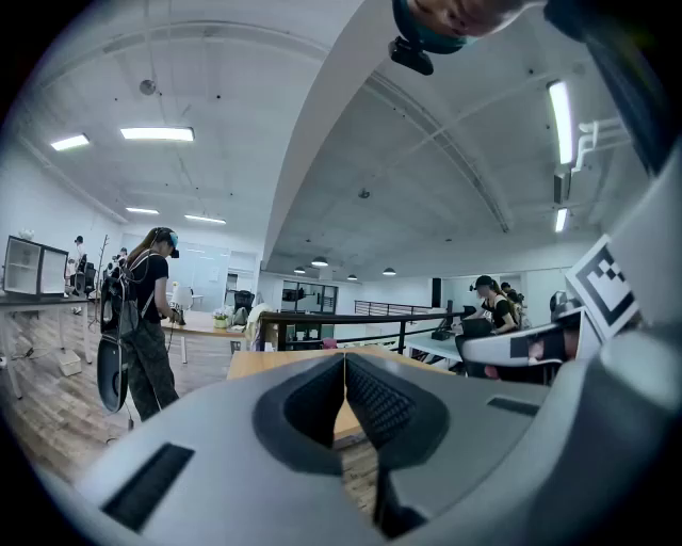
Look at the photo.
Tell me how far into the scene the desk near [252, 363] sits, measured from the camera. ~0.8 m
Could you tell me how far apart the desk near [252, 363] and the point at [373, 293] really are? ~5.4 m
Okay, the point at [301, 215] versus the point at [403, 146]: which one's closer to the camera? the point at [403, 146]
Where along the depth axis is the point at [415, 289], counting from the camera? ~5.7 m
